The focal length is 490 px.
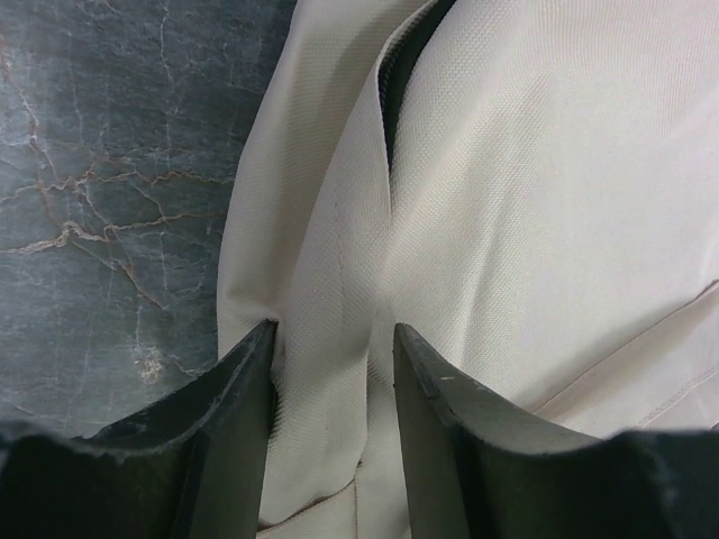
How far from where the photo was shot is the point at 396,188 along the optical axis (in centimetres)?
13.7

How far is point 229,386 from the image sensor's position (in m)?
0.092

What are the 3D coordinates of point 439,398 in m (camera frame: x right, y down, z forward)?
(0.014, 0.023, 0.088)

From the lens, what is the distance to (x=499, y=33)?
13.6 cm

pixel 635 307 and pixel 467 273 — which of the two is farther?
pixel 635 307

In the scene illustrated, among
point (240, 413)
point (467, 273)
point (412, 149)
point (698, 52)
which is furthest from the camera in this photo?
point (698, 52)

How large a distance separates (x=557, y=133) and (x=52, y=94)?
0.519 feet

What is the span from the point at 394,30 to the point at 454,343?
9.7cm

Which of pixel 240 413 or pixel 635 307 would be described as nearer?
pixel 240 413

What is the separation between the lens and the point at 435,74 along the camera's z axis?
13.2 centimetres

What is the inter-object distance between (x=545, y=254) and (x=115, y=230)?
0.494ft

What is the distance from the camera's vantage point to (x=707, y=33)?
180mm

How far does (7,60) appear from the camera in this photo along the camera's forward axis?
0.129m

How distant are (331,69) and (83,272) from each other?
0.350 feet

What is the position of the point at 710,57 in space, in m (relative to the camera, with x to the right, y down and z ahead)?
(0.131, -0.079, 0.186)

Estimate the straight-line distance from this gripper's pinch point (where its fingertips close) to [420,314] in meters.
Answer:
0.028

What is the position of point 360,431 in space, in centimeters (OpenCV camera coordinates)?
(0.0, 5.2, 15.6)

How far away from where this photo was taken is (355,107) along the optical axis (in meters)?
0.128

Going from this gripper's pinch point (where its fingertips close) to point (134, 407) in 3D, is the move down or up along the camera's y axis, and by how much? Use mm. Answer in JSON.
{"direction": "down", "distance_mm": 37}

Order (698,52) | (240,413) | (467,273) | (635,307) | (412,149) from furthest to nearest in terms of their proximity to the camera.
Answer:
(635,307)
(698,52)
(467,273)
(412,149)
(240,413)

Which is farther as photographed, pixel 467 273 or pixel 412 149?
pixel 467 273

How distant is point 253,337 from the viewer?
0.124 m

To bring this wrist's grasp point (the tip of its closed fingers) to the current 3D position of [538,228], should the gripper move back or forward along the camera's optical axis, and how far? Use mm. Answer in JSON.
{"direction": "forward", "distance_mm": 22}

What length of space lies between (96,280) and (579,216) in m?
0.175

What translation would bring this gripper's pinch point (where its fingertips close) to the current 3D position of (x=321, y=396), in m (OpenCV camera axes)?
(-0.003, 0.018, -0.010)

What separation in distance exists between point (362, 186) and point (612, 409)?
0.141 m

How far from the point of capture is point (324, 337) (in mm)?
133
